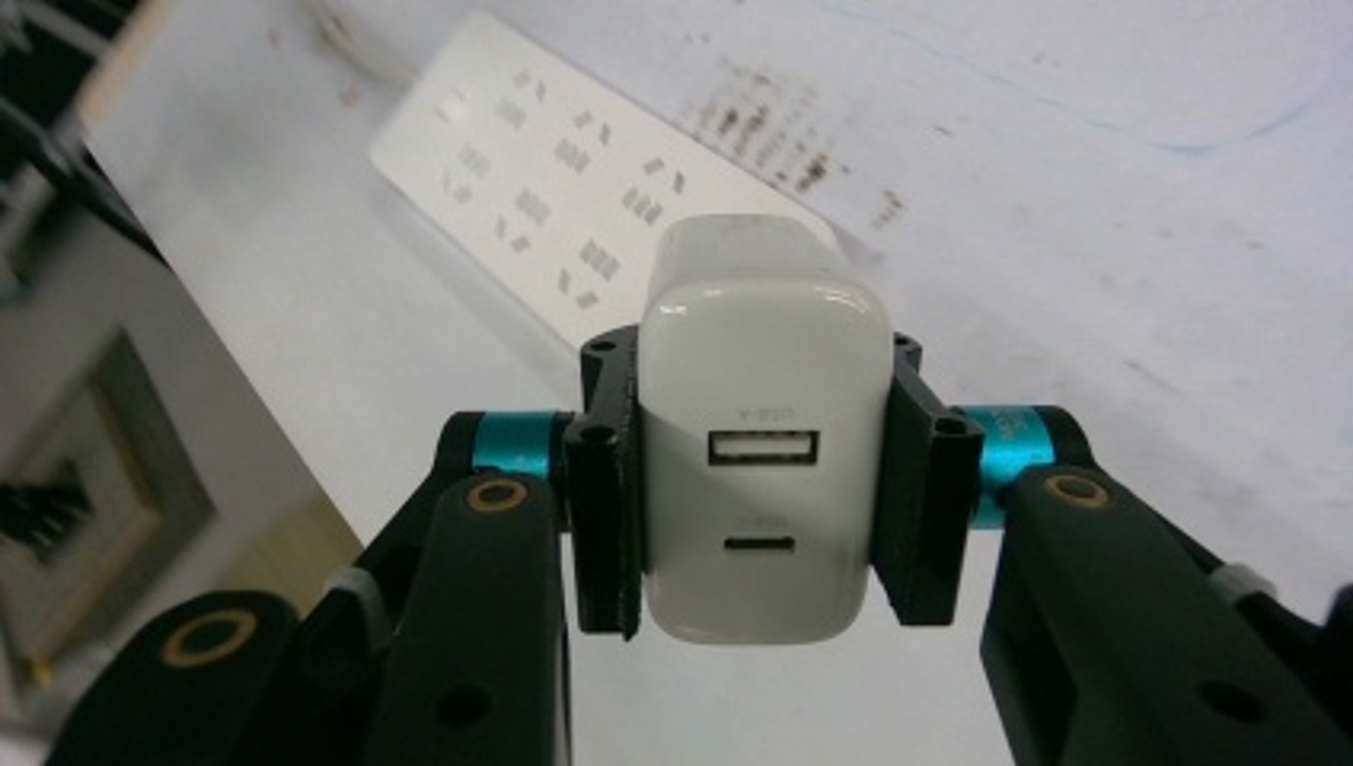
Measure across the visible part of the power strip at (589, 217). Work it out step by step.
True span ≈ 8.5 cm
Opposite edges: (533, 309), (652, 116)
Span in pixels = √((652 − 533)² + (309 − 116)²) = 227 px
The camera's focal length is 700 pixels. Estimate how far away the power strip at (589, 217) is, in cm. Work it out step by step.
Depth = focal length × true span ÷ span in pixels = 700 × 8.5 ÷ 227 = 26.2 cm
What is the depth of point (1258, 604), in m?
0.07
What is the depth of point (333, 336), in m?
0.34
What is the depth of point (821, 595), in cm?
9.8
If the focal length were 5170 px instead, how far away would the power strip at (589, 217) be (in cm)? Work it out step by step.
Depth = focal length × true span ÷ span in pixels = 5170 × 8.5 ÷ 227 = 193.6 cm
